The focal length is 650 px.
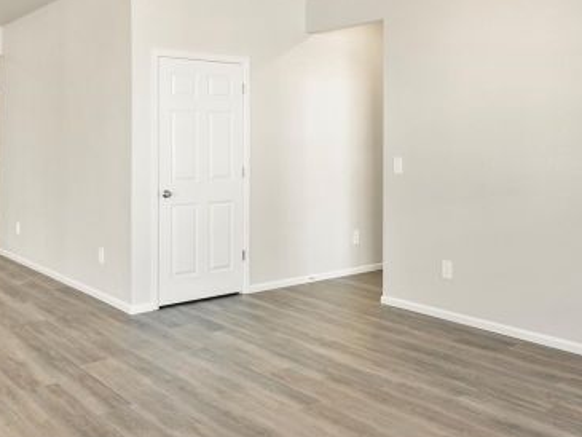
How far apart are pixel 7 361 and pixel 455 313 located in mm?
3019

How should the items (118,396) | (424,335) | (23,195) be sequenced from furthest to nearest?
(23,195) → (424,335) → (118,396)

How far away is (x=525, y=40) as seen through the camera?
165 inches

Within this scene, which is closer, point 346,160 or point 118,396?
point 118,396

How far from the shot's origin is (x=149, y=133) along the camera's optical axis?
17.1ft

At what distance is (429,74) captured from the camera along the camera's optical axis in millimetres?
4889

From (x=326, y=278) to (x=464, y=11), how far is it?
2933 millimetres

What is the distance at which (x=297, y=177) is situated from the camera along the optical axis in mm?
6144

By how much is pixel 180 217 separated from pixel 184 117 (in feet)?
2.70

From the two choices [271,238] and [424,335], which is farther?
[271,238]

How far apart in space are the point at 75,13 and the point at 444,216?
12.2 ft

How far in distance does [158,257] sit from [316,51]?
2412 mm

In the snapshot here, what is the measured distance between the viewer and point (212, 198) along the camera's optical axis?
5647 mm

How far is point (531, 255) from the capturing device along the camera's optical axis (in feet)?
14.2

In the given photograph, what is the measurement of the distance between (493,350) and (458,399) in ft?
2.92

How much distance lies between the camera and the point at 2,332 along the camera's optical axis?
16.0ft

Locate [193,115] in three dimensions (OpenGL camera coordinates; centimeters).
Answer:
(-80, 87, -545)

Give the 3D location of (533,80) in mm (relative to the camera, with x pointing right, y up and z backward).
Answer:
(1620, 919, -4180)

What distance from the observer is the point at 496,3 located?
4.34m

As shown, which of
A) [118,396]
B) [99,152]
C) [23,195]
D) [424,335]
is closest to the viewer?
[118,396]

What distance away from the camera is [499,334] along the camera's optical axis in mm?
4567

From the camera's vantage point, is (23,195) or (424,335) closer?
(424,335)

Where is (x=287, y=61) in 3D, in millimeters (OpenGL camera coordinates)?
(-22, 1459, -5940)
